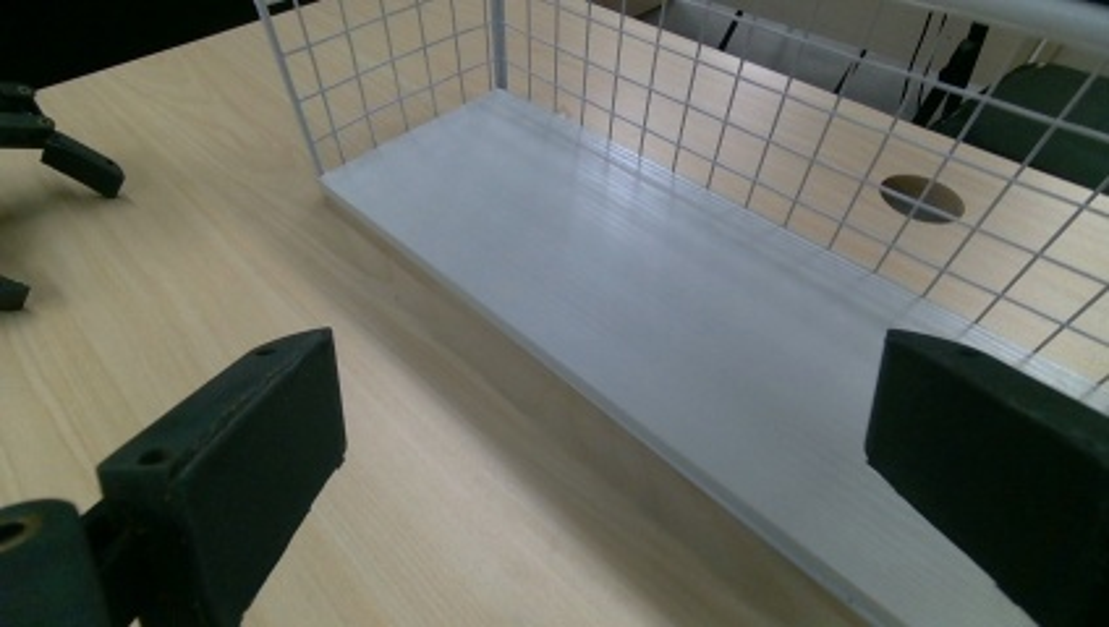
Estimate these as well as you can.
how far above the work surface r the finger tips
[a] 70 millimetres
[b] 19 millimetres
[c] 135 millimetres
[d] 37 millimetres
c
